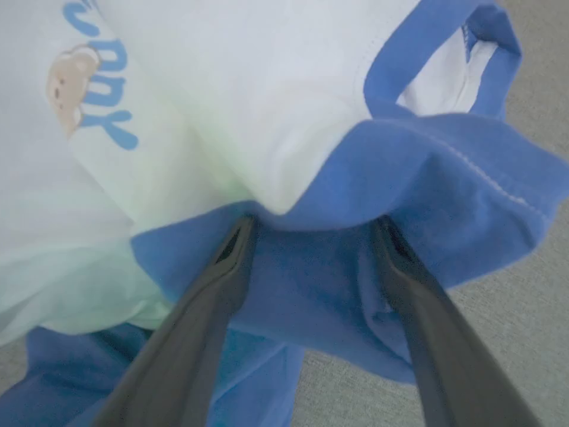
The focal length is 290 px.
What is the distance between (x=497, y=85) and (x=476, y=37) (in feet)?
0.106

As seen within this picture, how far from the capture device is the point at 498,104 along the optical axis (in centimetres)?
16.0

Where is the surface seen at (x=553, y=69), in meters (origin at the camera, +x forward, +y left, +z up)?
(0.175, -0.181, 0.097)

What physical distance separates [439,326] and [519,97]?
179 mm

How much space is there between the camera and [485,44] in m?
0.161

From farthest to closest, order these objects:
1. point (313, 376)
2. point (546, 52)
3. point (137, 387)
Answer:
point (546, 52), point (313, 376), point (137, 387)

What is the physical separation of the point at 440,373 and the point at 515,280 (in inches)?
5.57

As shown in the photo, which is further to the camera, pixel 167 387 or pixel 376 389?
pixel 376 389

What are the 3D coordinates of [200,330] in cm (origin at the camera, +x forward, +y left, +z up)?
(7.0, 2.0, -2.7)

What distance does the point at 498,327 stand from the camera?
0.517 feet

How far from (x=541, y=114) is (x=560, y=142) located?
0.022m

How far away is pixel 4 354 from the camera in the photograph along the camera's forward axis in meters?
0.140

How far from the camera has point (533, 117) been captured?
0.168 m

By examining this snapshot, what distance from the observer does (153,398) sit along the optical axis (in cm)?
5.6

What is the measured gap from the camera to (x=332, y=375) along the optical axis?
0.149m

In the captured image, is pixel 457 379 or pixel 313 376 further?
pixel 313 376

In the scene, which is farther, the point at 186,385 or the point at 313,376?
the point at 313,376

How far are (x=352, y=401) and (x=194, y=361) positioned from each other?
120mm

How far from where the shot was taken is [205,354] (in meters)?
0.069

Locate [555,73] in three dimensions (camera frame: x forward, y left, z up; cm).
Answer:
(17.5, -18.2, 9.4)

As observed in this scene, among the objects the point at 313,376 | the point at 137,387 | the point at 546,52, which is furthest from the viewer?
the point at 546,52

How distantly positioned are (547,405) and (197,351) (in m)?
0.219

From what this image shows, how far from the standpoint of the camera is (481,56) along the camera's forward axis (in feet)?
0.523
